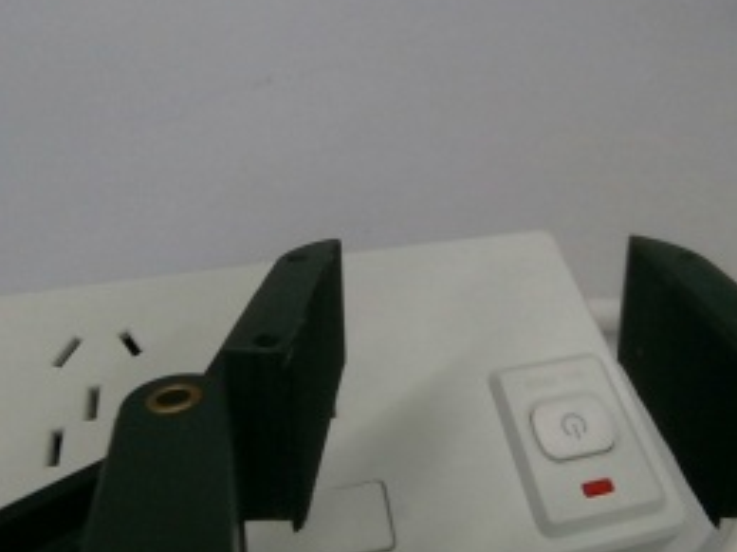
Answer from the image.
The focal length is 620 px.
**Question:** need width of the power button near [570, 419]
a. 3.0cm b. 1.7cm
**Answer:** b

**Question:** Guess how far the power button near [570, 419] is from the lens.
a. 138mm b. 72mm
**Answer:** a

